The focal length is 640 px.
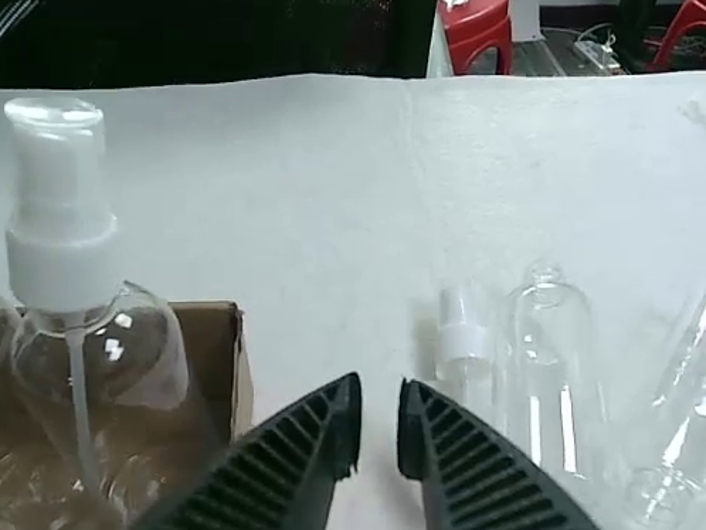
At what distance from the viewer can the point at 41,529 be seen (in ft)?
0.73

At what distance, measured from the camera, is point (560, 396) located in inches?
10.07

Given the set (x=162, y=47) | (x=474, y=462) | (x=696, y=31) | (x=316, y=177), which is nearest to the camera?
(x=474, y=462)

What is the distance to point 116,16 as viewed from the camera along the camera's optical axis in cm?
56.4

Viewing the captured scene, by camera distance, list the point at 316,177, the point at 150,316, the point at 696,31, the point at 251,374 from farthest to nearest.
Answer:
the point at 696,31 > the point at 316,177 > the point at 251,374 > the point at 150,316

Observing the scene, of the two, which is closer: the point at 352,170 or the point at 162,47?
the point at 352,170

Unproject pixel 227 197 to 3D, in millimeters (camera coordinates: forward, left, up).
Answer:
(346, 66, 35)

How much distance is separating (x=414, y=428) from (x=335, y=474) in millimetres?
19

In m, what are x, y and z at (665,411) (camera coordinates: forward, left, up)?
(0.250, -0.127, -0.060)

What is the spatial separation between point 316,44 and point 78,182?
1.569ft

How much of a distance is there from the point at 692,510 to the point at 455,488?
0.569 ft

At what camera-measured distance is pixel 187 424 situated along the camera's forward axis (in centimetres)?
21.1

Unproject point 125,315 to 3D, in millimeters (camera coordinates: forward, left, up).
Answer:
(163, 56, -13)

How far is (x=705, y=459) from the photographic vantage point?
0.23 metres

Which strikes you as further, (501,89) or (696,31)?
(696,31)

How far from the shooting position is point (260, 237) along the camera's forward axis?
325mm

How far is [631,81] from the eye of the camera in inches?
17.15

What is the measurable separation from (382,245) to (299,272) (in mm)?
44

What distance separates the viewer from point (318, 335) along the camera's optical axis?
28.0cm

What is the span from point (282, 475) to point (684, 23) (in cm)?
181.3

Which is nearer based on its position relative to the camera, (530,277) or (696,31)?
(530,277)

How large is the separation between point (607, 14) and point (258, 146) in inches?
82.93

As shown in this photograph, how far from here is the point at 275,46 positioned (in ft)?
1.90
